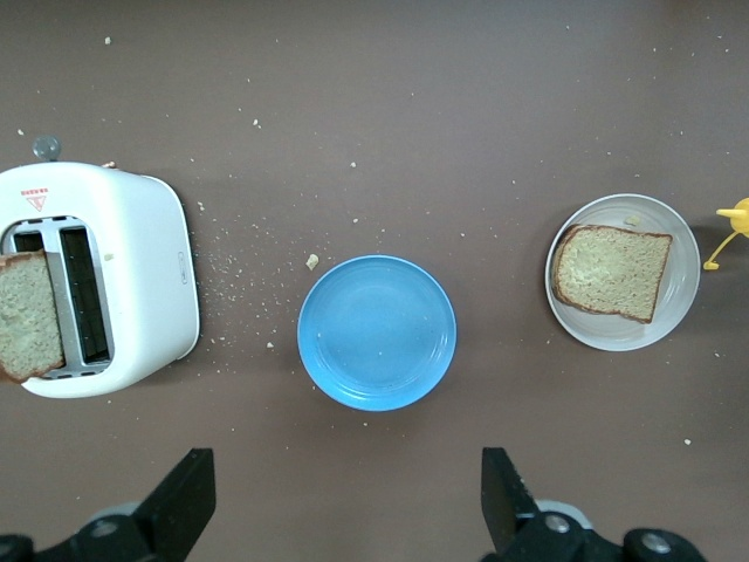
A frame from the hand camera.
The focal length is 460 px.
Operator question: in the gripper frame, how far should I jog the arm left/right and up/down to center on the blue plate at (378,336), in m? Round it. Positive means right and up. (0.01, -0.04)
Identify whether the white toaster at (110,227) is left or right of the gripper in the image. left
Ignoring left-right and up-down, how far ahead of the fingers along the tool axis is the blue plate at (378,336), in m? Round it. 0.42
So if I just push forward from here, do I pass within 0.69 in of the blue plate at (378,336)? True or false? false
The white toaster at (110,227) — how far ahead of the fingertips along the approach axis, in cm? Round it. 26
